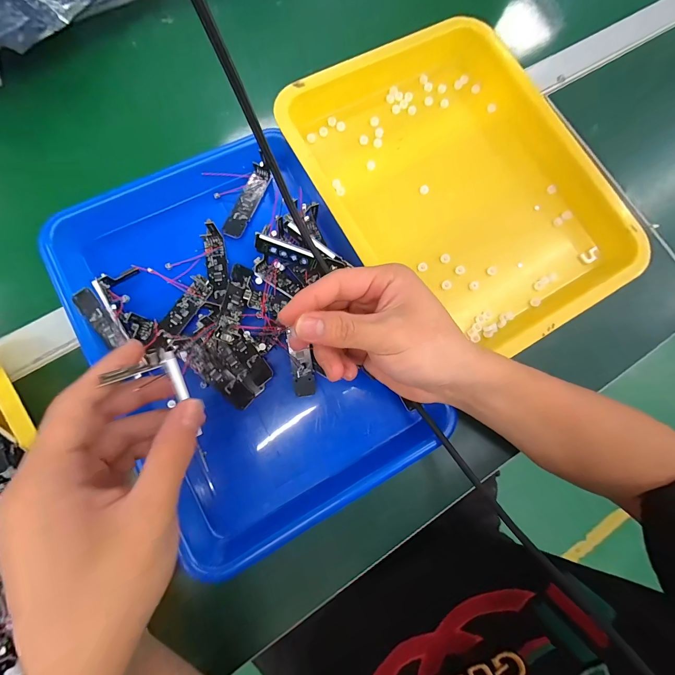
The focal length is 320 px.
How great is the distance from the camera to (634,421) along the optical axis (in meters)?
0.249

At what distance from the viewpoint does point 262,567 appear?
0.975ft

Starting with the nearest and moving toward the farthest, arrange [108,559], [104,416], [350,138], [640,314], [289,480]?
[108,559] < [104,416] < [289,480] < [350,138] < [640,314]

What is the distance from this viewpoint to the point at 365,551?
0.318 m

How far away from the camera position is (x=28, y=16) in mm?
316

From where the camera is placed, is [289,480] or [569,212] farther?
[569,212]

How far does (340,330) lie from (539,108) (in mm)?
343

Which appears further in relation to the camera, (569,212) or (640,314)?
(640,314)

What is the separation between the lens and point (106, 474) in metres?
0.172

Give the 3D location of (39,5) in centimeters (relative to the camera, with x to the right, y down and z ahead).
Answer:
(-30.2, -33.7, 32.0)

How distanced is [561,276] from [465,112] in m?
0.207

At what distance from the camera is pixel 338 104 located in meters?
0.332

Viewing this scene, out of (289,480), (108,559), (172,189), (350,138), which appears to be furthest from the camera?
(350,138)

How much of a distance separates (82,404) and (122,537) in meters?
0.064

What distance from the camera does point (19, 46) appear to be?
303 mm

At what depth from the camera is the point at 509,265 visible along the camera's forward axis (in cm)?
32.5

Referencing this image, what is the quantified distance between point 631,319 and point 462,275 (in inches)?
13.04

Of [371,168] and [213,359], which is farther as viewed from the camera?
[371,168]

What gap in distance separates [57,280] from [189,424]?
8.01 inches

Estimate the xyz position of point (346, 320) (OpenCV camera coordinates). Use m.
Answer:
(0.005, -0.010, 0.182)

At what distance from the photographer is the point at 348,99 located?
13.18 inches

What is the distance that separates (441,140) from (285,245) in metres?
0.222

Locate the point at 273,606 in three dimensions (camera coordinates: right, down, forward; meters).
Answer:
(-0.058, 0.244, 0.286)
